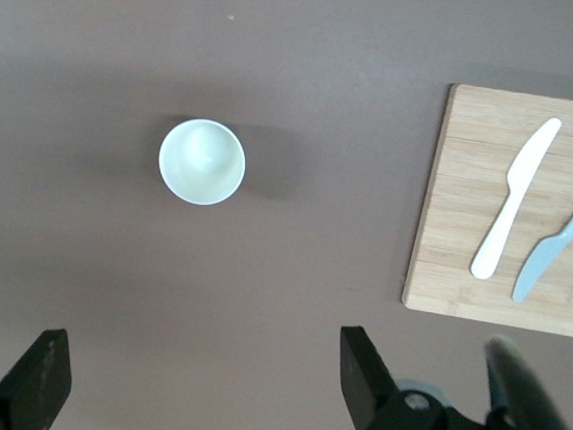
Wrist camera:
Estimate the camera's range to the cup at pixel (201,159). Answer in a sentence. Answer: In camera coordinates, the cup at pixel (201,159) has a depth of 47.5 cm.
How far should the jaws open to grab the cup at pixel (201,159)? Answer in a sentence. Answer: The cup at pixel (201,159) has a width of 8.1 cm.
